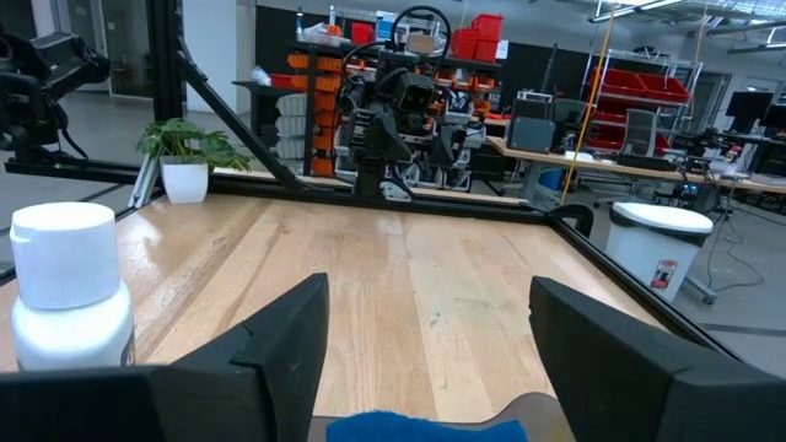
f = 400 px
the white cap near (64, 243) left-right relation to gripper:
Left.
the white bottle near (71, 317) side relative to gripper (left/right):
Left.
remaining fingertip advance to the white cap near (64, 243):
1.4 centimetres.
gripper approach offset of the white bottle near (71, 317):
1.3 centimetres.
